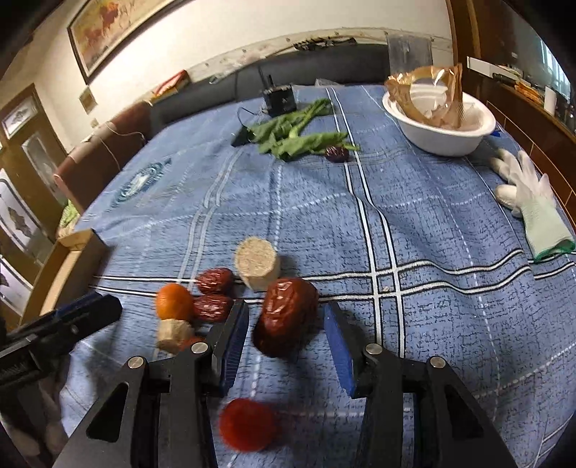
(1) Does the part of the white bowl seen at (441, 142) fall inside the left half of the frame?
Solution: no
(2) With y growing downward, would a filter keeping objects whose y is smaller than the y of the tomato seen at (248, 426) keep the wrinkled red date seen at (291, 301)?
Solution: yes
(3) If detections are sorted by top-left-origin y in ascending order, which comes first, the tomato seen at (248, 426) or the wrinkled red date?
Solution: the wrinkled red date
